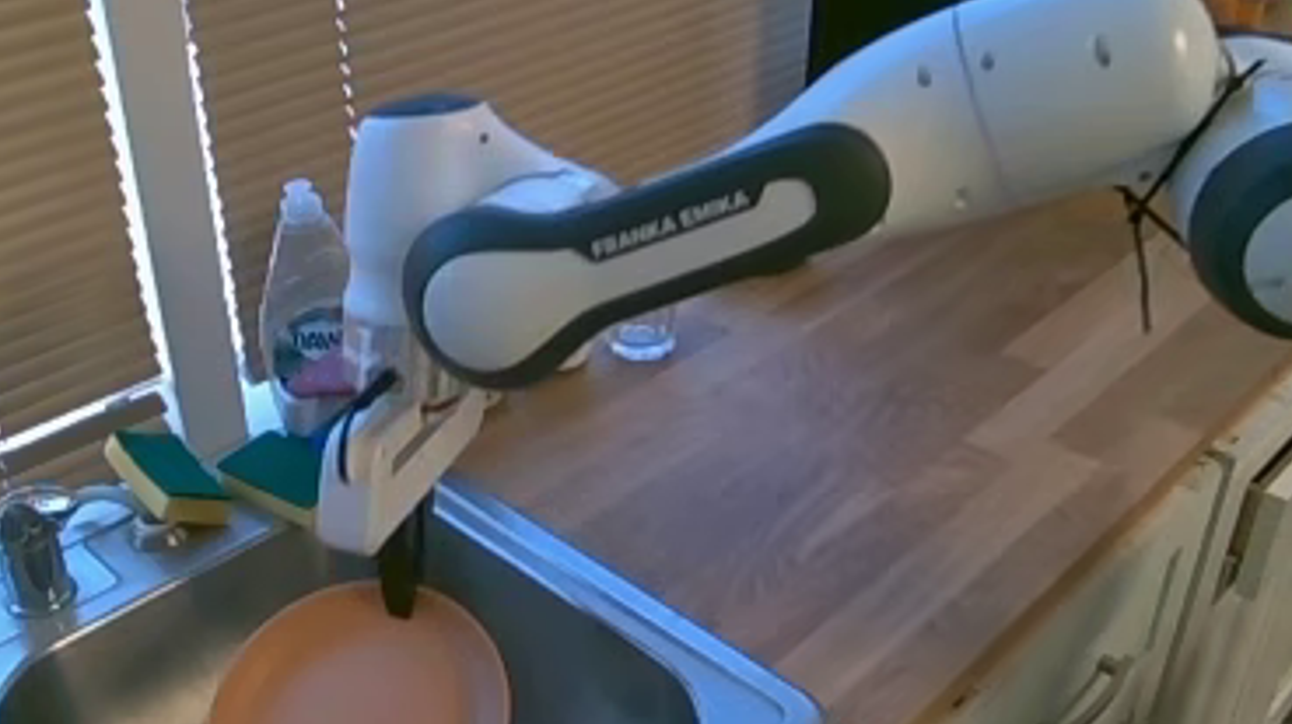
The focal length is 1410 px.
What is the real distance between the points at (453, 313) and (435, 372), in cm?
13.1
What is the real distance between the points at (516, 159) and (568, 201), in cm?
5.0
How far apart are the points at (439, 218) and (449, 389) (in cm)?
11.3
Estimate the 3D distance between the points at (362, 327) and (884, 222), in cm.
32.2
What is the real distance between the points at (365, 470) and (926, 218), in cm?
34.6
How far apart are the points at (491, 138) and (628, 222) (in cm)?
14.6
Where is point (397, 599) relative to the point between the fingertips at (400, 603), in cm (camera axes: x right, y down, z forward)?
-0.1, -0.4, -1.0
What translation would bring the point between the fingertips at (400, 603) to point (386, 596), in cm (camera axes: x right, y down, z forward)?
-0.9, -0.6, -0.9
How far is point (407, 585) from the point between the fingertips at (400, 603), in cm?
2.6
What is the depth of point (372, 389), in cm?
84.2
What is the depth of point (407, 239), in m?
0.826
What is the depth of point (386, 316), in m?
0.847
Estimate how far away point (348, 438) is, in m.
0.815
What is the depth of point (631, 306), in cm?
72.5
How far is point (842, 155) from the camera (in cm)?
69.3
